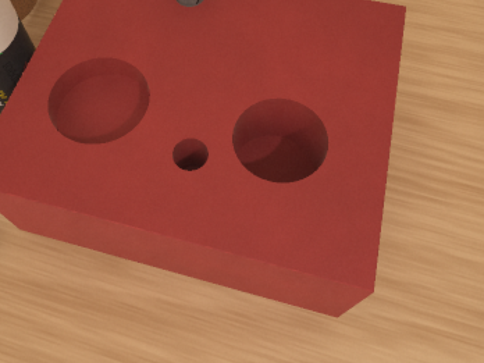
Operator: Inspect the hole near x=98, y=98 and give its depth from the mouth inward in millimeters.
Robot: 15 millimeters
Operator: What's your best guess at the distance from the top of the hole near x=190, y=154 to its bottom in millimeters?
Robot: 32 millimeters
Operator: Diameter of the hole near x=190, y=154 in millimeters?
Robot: 17 millimeters
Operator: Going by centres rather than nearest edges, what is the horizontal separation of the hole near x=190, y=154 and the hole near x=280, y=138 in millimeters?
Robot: 43 millimeters
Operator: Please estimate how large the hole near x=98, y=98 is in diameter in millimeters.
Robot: 52 millimeters
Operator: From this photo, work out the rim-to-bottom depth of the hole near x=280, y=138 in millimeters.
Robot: 40 millimeters
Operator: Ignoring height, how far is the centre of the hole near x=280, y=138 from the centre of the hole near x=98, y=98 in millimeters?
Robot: 93 millimeters
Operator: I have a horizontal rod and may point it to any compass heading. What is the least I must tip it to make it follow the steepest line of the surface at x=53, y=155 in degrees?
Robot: 0 degrees
